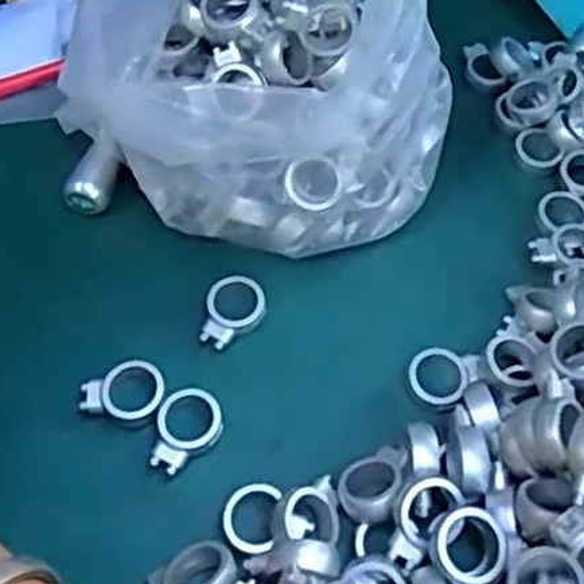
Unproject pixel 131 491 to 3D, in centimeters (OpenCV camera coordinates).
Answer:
(-6.3, 7.8, 35.3)

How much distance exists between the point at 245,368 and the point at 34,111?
188 mm

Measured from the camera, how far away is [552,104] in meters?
0.420

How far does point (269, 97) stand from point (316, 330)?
105 mm

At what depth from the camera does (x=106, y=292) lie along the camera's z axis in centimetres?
40.0

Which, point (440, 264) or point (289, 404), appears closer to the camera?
point (289, 404)

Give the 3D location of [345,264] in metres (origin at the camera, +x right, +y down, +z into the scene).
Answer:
(0.025, -0.013, 0.399)

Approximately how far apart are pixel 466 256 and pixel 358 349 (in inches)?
2.95

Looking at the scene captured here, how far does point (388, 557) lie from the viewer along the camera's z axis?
0.325 metres

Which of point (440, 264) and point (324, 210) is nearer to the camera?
point (324, 210)

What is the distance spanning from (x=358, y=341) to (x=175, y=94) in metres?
0.133

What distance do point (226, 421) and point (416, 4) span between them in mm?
196

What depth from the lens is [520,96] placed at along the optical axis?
434mm

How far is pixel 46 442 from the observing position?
0.367m

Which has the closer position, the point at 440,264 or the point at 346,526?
the point at 346,526

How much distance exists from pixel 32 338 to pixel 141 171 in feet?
0.292

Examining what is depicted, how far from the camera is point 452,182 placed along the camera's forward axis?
0.429 m

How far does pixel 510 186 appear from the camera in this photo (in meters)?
0.422

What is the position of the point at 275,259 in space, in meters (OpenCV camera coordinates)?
(-0.008, -0.016, 0.397)

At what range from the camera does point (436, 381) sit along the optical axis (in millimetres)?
370

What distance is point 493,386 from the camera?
1.172ft
